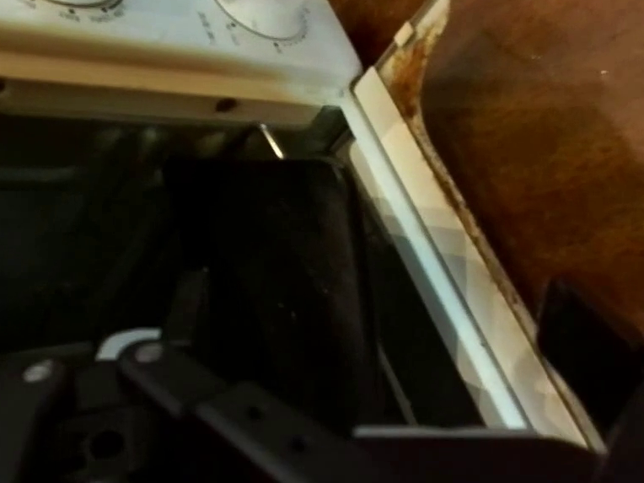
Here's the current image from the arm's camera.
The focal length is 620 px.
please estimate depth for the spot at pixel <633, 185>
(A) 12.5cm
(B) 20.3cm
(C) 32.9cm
B
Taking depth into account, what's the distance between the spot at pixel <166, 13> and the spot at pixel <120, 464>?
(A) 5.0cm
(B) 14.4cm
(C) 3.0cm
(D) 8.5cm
B
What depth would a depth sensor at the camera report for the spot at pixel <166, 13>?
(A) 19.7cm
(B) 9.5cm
A
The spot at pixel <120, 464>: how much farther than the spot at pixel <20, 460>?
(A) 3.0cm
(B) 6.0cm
A
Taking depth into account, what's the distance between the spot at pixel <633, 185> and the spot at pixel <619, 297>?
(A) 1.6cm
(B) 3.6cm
B
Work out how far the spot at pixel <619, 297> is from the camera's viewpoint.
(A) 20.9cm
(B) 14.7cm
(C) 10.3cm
A
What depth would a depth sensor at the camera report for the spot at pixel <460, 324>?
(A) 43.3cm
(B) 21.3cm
B
